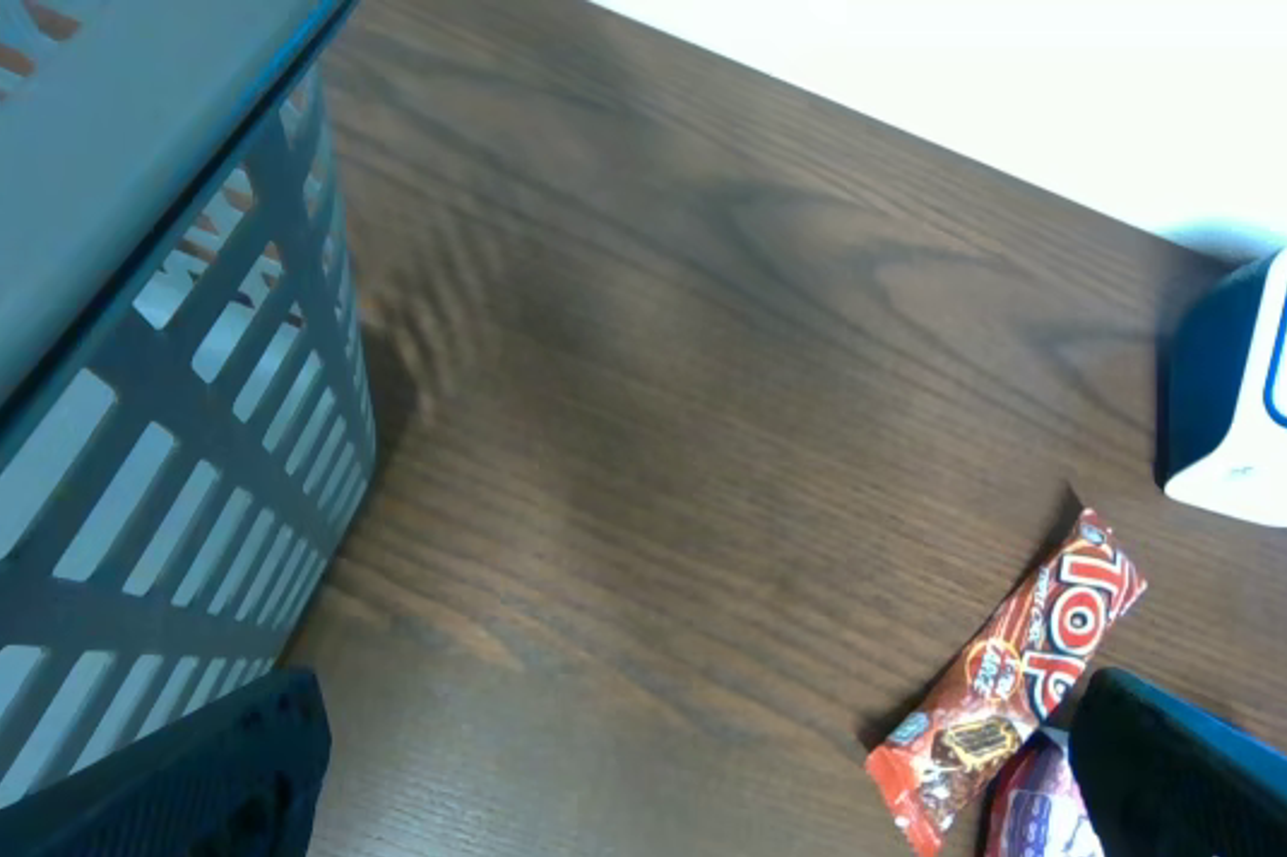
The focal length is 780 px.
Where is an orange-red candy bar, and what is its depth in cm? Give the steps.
Position in the image: (1016, 670)
Endpoints: (894, 814), (1115, 544)
Apparent span = sqrt((1115 - 894)**2 + (814 - 544)**2) = 349 px
Actual span ~ 16.3 cm
Distance = focal length * actual span / apparent span = 780 * 16.3 / 349 = 36.4 cm
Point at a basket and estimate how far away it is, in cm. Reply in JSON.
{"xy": [150, 408], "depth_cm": 13.8}
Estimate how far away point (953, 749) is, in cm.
32.8
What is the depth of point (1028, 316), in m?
0.434
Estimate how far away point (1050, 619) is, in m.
0.357
